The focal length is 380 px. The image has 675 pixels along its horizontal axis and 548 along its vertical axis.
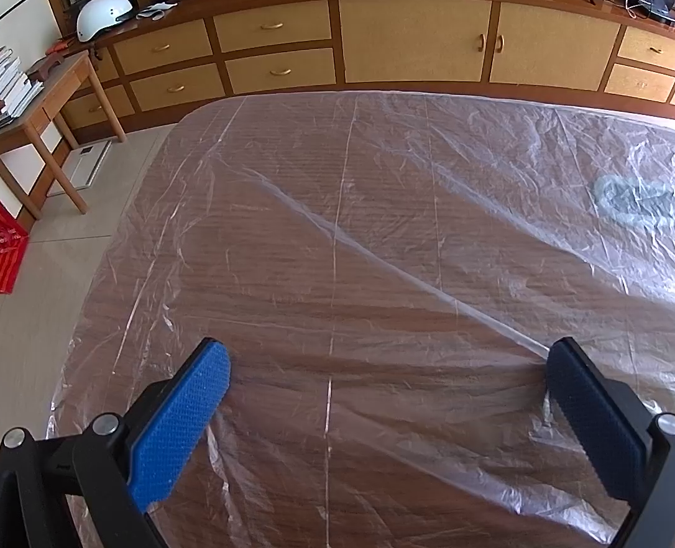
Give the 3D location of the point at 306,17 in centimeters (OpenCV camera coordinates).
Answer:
(-13.4, -87.9, 111.1)

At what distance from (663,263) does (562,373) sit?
82 mm

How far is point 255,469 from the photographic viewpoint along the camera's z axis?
0.332 feet

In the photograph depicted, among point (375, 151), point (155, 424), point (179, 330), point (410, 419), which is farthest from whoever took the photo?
point (375, 151)

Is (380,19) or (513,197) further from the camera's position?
(380,19)

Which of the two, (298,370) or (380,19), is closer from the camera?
(298,370)

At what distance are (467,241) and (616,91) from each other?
180.3cm

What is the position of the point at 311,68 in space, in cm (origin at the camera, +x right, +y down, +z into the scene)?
(-11.8, -76.7, 128.9)

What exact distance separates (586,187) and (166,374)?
0.184 m

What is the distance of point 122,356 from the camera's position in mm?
123

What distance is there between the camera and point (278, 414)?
10.9cm

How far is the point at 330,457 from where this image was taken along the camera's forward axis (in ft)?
0.333

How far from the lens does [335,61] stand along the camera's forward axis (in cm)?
126.0

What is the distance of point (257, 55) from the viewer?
123.9 centimetres

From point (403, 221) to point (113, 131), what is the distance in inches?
71.60

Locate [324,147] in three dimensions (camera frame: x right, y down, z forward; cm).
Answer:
(-0.7, -5.6, 16.5)

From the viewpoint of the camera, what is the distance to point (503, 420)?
0.329ft

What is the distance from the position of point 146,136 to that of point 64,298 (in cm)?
78.2

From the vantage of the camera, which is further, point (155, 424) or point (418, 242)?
point (418, 242)

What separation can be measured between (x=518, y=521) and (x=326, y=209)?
0.419 feet

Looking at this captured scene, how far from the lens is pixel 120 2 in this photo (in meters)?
1.102

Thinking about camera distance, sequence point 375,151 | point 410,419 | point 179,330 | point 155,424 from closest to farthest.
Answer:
point 155,424, point 410,419, point 179,330, point 375,151

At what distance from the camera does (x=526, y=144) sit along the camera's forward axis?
157 millimetres
